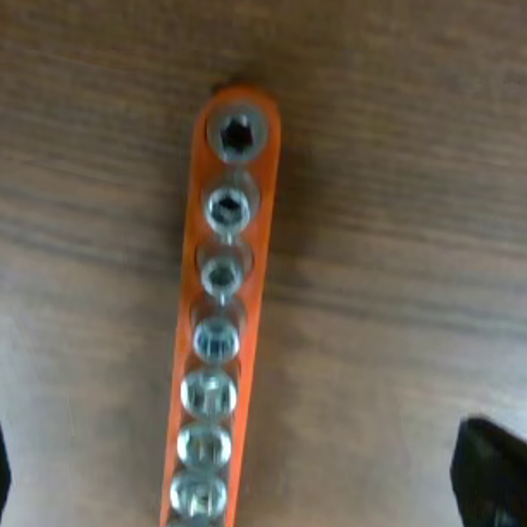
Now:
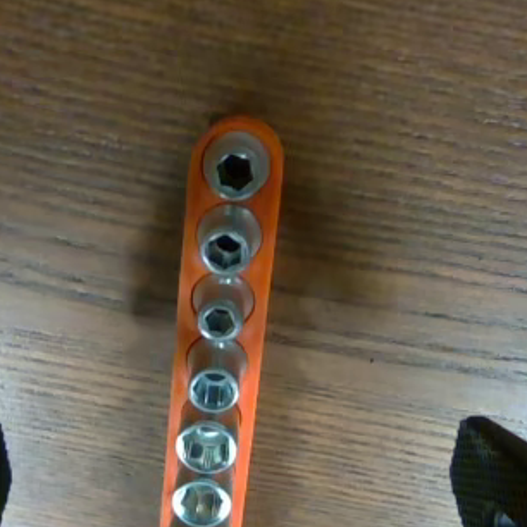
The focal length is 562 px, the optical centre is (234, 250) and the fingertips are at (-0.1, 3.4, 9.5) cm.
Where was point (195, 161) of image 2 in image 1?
[198, 127]
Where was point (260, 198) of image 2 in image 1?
[260, 162]
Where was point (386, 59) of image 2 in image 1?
[378, 32]
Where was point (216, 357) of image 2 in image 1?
[217, 311]
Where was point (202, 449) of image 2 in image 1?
[204, 398]
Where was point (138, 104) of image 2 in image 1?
[144, 74]
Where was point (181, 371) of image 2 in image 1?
[185, 323]
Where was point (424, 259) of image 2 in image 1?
[414, 222]
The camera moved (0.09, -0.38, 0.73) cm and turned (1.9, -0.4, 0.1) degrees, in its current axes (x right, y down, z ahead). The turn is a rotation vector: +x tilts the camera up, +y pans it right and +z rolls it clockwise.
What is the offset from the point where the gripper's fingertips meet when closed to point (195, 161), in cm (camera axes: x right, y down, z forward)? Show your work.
Same point in image 1: (198, 127)
Lens distortion: small
Without the rotation = (198, 127) rotated by (-1.9, 0.4, -0.1) degrees = (202, 147)
Shift in y = 147 - 161 = -14 px
Pixels from centre = 147 - 250 = -103 px
Depth = (focal length · move down - pixels from centre · move ahead) / shift = (562 · (-0.38) - (-103) · 0.73) / (-14) = (-213.56 - (-75.19)) / (-14) = -138.37 / (-14) = 9.9 cm
Right of the camera = (x - centre x) · depth / focal length = (195 - 234) · 9.9 / 562 = -0.7 cm
Down from the camera = (y - centre y) · depth / focal length = (161 - 250) · 9.9 / 562 = -1.6 cm
Offset = (right, down, depth) - fingertips = (-0.7, -1.6, 9.9) - (-0.1, 3.4, 9.5) = (-0.6, -5.0, 0.4) cm
Between the fingers? no
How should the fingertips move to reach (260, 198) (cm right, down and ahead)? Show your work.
Same point in image 1: (260, 162)
Lens distortion: small
Without the rotation = (260, 162) rotated by (-1.9, 0.4, -0.1) degrees = (264, 181)
Shift in y = 181 - 198 = -17 px
Pixels from centre = 181 - 250 = -69 px
Depth = (focal length · move down - pixels from centre · move ahead) / shift = (562 · (-0.38) - (-69) · 0.73) / (-17) = (-213.56 - (-50.37)) / (-17) = -163.19 / (-17) = 9.6 cm
Right of the camera = (x - centre x) · depth / focal length = (260 - 234) · 9.6 / 562 = 0.4 cm
Down from the camera = (y - centre y) · depth / focal length = (198 - 250) · 9.6 / 562 = -0.9 cm
Offset = (right, down, depth) - fingertips = (0.4, -0.9, 9.6) - (-0.1, 3.4, 9.5) = (0.5, -4.3, 0.1) cm
Between the fingers? no
